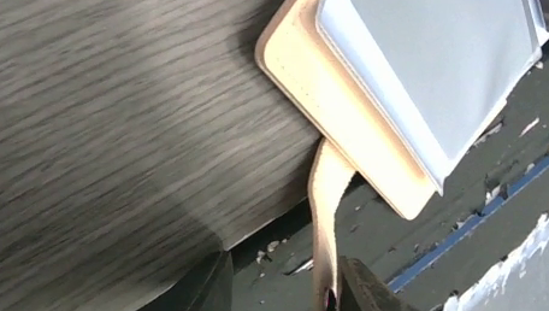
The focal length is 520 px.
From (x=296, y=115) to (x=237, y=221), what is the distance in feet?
0.11

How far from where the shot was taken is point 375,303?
0.10 meters

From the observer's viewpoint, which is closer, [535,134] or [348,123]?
[348,123]

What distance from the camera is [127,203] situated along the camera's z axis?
123 mm

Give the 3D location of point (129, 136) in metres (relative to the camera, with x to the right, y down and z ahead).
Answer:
(-0.032, -0.004, 0.116)

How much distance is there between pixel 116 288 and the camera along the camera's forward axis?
13.0 cm

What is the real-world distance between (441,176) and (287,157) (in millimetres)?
65

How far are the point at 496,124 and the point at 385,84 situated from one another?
91 mm

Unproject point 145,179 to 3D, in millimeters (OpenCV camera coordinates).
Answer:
(-30, 6, 123)

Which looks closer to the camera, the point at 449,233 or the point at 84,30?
the point at 84,30

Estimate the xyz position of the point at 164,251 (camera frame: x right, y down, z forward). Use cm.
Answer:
(-2.9, 2.5, 13.5)

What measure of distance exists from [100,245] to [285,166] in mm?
55

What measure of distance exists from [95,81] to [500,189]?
0.19 m

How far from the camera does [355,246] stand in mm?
184

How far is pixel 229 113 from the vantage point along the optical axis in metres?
0.13

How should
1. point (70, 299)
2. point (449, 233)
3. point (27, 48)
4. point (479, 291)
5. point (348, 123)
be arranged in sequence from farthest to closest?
1. point (479, 291)
2. point (449, 233)
3. point (348, 123)
4. point (70, 299)
5. point (27, 48)

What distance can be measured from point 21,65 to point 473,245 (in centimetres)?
20.6

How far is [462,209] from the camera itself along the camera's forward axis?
0.22 meters

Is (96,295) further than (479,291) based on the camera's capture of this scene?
No

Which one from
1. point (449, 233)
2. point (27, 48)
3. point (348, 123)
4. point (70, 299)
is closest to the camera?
point (27, 48)

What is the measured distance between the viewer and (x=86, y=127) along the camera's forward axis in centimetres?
11.0

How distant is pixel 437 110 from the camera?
0.16 metres

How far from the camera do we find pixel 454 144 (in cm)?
17.7
